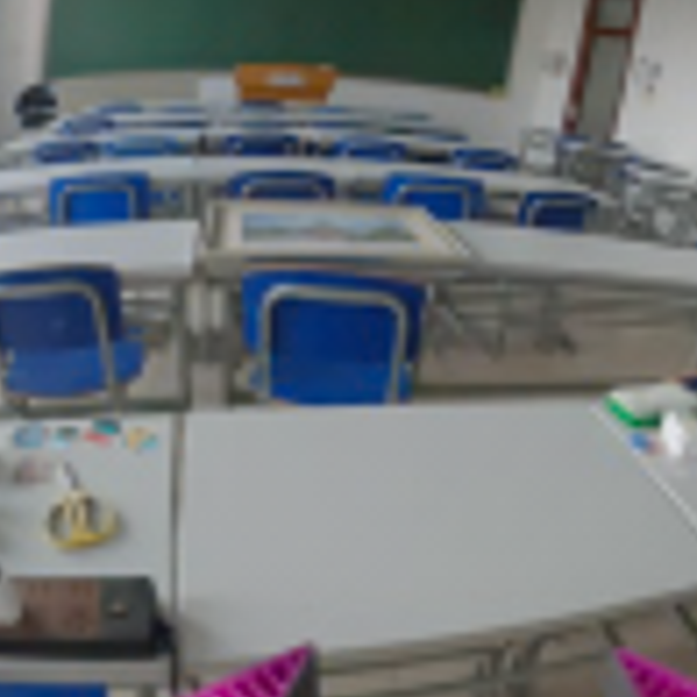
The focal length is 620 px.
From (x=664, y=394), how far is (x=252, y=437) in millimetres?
633

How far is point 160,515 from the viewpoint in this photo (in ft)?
2.087

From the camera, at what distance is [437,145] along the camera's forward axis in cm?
322.1

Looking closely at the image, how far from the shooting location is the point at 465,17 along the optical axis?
6.824m

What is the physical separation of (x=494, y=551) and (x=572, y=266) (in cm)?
112.3

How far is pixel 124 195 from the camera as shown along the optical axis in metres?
2.068

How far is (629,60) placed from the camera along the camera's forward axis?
575.3 cm

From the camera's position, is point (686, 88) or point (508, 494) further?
point (686, 88)

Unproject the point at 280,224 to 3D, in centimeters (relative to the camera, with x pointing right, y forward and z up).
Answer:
(-17.9, 156.8, 31.8)

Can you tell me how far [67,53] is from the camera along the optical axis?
5.939 m

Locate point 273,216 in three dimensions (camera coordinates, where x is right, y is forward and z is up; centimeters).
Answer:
(-20.6, 163.2, 35.0)

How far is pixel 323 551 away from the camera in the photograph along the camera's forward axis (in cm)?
60.7

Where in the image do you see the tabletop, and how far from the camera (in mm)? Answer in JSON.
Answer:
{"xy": [387, 515], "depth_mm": 663}

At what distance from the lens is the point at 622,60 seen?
5876 millimetres

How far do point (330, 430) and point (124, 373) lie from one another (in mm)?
848

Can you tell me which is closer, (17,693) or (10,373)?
(17,693)

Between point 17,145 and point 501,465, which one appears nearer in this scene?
point 501,465

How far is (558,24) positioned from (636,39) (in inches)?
65.69
